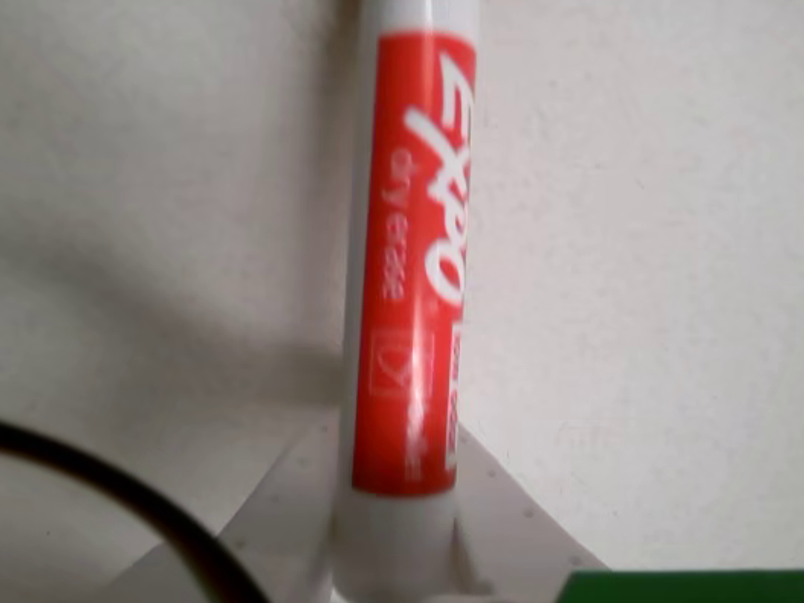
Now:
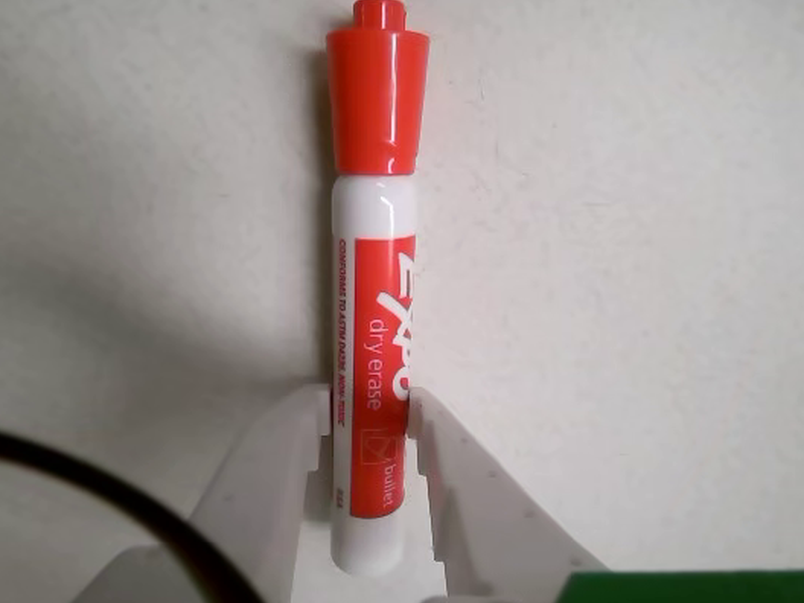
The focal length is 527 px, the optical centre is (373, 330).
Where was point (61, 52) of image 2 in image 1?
out of view
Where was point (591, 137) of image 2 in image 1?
out of view
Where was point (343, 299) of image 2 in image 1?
moved
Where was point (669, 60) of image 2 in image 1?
out of view
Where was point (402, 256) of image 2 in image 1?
moved
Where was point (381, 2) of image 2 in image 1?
out of view
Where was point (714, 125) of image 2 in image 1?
out of view
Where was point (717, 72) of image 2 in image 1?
out of view
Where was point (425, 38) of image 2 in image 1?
out of view
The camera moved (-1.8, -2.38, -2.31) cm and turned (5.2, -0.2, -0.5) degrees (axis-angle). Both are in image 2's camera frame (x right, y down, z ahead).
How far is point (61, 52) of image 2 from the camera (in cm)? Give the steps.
In image 1: out of view, so can't triangulate
Depth ≈ 11.1 cm
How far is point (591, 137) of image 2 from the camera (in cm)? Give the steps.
In image 1: out of view, so can't triangulate
Depth ≈ 12.2 cm
